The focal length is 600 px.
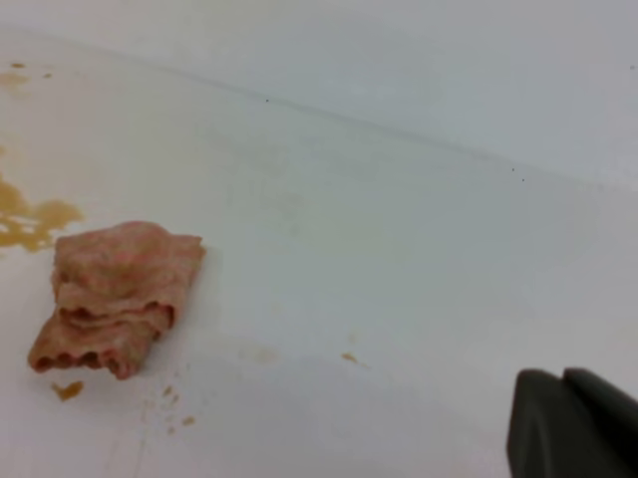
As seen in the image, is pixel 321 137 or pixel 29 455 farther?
pixel 321 137

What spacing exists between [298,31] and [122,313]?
0.887ft

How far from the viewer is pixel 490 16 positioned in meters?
0.424

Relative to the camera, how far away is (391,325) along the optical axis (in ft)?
1.047

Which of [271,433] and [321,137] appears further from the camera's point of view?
[321,137]

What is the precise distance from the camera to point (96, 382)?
25.7cm

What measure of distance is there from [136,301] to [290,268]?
9.1 cm

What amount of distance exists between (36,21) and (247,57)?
0.545ft

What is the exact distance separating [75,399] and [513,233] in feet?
0.946

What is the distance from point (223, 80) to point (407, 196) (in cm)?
17.6

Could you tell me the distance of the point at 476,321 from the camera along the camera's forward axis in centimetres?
33.4

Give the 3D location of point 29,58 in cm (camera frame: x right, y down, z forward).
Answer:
(-20.0, -14.3, 44.0)

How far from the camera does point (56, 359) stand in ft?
0.830

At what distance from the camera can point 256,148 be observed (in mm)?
417

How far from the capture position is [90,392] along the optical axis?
25.2 cm

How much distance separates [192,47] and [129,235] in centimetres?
22.3

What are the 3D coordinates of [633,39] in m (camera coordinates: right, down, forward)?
(0.222, -0.148, 0.416)

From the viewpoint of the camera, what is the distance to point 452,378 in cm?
30.0

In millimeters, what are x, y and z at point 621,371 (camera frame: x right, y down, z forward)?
(169, 62, 330)

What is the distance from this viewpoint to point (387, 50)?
447mm

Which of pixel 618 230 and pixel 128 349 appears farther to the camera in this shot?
pixel 618 230
